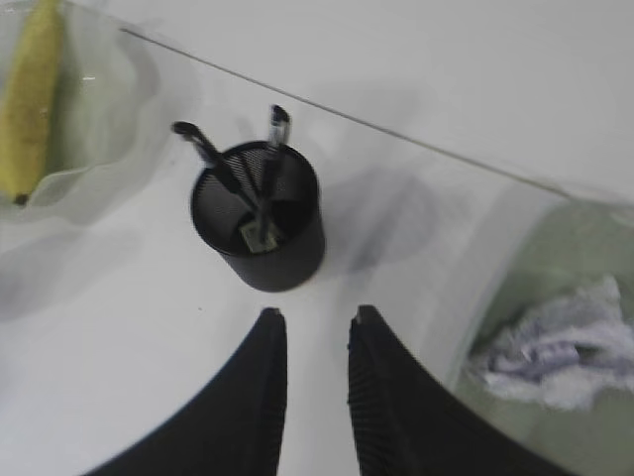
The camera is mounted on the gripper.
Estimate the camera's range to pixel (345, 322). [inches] The depth is 14.7 inches.
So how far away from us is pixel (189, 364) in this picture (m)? Close to 0.374 meters.
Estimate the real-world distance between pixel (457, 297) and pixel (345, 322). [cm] I'd say 8.8 centimeters.
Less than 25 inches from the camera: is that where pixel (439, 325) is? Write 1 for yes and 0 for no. 1
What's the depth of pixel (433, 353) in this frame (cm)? Maybe 35.9 centimeters.
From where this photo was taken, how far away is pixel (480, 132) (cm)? Estimated at 42.4 centimeters.
